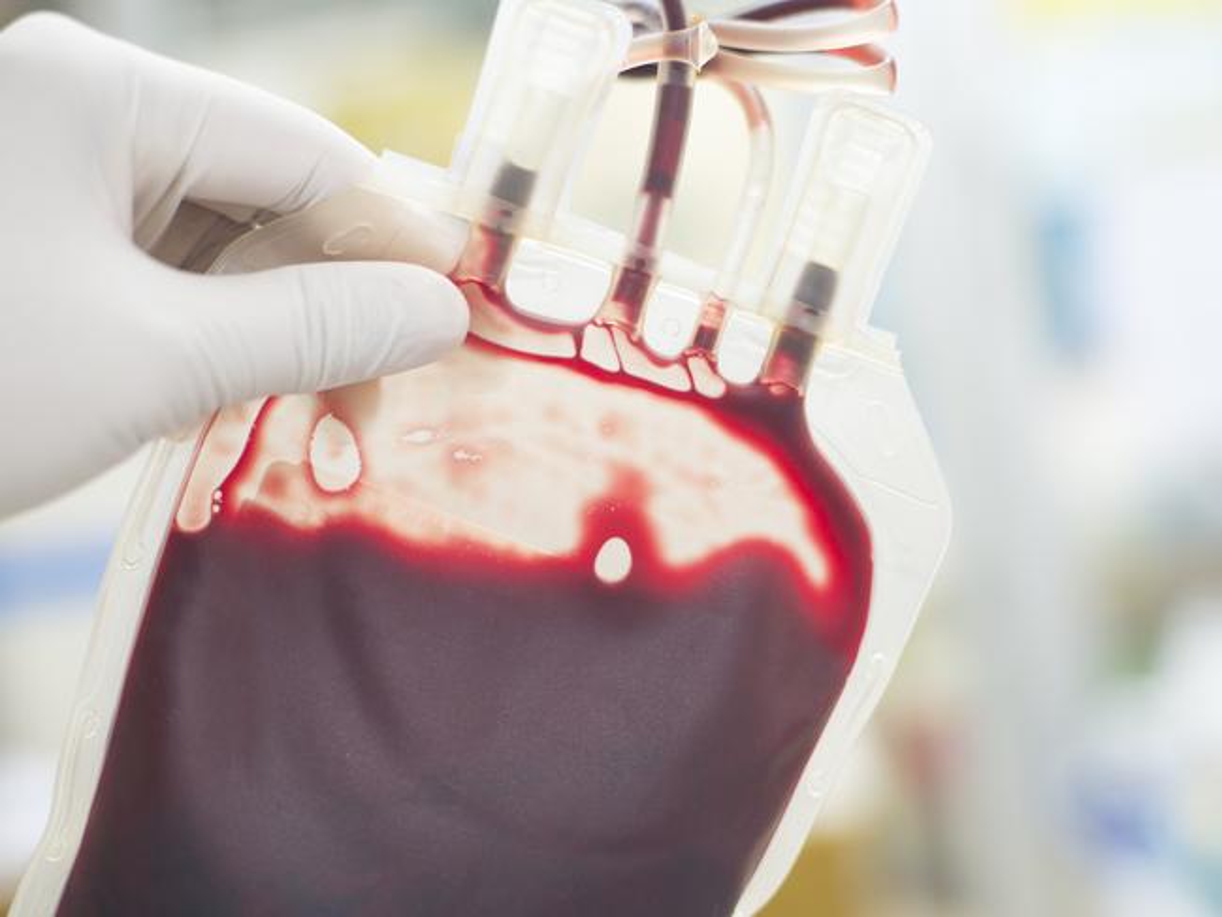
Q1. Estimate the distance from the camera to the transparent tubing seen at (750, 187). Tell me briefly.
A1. That's 32 cm.

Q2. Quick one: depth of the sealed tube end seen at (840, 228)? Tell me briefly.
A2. Roughly 32 cm from the viewpoint.

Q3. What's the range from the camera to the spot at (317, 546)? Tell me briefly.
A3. Its depth is about 32 cm.

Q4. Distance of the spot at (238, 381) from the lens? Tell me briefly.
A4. I'd say 31 cm.

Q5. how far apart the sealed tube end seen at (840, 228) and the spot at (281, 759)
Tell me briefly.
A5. About 12 cm apart.

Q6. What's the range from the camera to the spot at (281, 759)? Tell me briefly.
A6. The spot at (281, 759) sits about 32 cm away.

